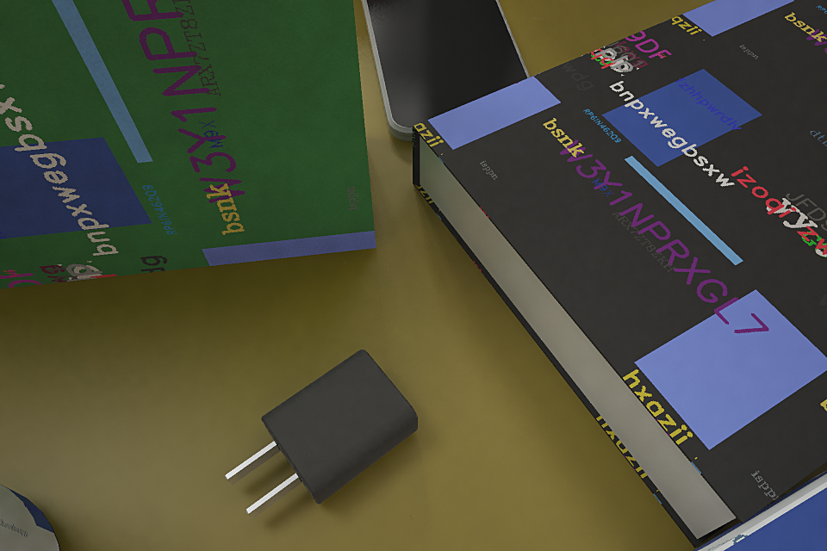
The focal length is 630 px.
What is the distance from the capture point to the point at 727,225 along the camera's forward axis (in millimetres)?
216

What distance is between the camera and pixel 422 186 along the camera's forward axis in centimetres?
26.9

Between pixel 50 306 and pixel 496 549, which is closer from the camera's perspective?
pixel 496 549

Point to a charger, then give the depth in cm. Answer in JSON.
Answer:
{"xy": [333, 430], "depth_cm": 19.4}

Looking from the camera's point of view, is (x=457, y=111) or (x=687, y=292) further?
(x=457, y=111)

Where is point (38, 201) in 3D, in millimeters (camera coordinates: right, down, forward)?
(-122, -24, 207)

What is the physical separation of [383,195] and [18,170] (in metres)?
0.131

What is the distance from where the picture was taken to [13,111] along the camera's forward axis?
0.580 ft

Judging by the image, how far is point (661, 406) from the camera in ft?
0.592

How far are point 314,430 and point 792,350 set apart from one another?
146 millimetres

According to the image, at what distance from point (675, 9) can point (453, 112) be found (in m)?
0.173

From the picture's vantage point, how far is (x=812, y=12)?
0.922 ft

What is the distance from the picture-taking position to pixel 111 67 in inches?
6.66

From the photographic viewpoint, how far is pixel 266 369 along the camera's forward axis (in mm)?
225

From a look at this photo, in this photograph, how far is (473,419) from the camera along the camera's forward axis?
214mm

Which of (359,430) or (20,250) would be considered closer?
(359,430)

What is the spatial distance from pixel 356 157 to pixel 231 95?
4.5cm

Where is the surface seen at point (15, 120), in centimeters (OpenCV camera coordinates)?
(-11.3, -4.4, 17.9)
